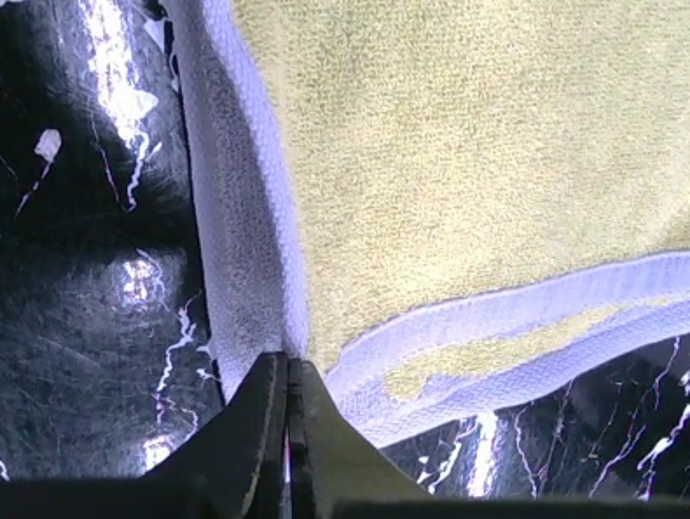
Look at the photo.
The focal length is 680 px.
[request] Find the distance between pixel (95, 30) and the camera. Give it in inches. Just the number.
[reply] 5.4
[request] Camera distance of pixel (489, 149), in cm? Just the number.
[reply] 19.1
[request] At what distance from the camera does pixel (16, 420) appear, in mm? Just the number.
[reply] 164
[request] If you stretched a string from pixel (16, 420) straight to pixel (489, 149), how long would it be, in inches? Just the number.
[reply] 5.6
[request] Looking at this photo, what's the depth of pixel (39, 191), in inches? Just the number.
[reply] 5.7
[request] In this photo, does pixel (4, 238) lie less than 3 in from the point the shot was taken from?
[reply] No.
